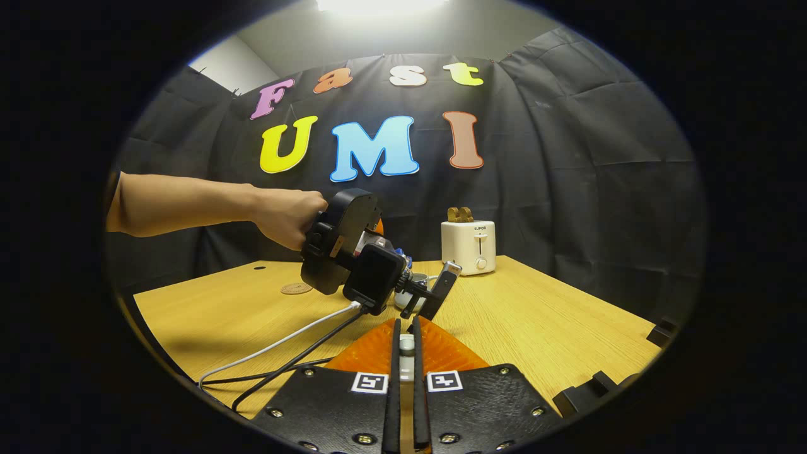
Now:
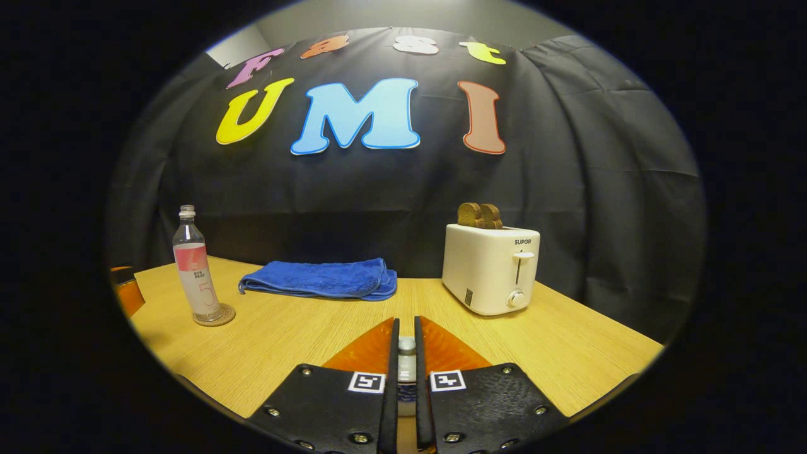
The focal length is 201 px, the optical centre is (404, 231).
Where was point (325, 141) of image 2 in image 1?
[355, 171]
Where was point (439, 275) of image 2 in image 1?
[439, 257]
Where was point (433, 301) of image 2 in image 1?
[435, 271]
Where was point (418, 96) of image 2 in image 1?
[415, 130]
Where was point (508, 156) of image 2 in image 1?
[486, 167]
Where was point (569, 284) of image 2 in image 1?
[542, 262]
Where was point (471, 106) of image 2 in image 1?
[455, 133]
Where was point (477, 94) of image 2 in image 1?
[459, 121]
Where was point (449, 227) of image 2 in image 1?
[442, 224]
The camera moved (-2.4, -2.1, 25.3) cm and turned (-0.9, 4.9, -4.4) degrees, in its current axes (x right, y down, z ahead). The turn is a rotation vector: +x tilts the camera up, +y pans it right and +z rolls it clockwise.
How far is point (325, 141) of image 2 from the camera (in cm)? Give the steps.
Match in image 1: (355, 171)
Lens distortion: too large to triangulate
Depth ≈ 45.5 cm
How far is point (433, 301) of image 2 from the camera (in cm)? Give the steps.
Match in image 1: (435, 271)
Lens distortion: too large to triangulate
Depth ≈ 38.3 cm
